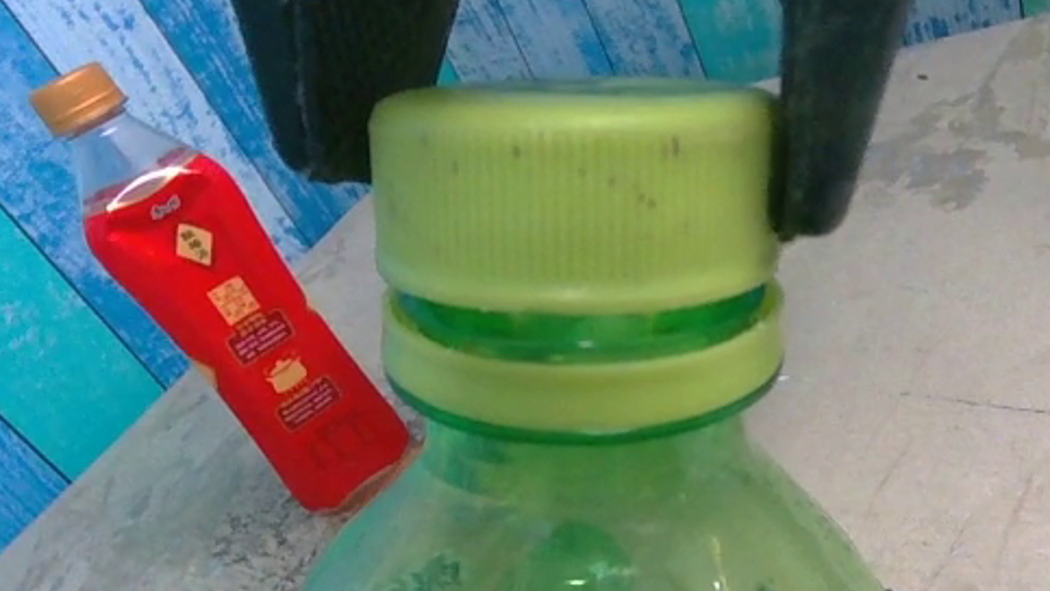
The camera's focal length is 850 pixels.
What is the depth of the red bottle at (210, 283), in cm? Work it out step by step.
Real size ≈ 5.7 cm
Edge pixels: (161, 325), (268, 237)
Size in the image = √((268 − 161)² + (325 − 237)²) = 139 px
Depth = focal length × real size / size in the image = 850 × 5.7 / 139 = 34.9 cm
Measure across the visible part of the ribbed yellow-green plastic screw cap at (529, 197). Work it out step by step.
Real size ≈ 3.0 cm
Edge pixels: (375, 200), (766, 193)
Size in the image = √((766 − 375)² + (200 − 193)²) = 391 px
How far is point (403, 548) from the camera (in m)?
0.075
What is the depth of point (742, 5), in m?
0.671
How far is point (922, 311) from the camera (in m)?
0.360
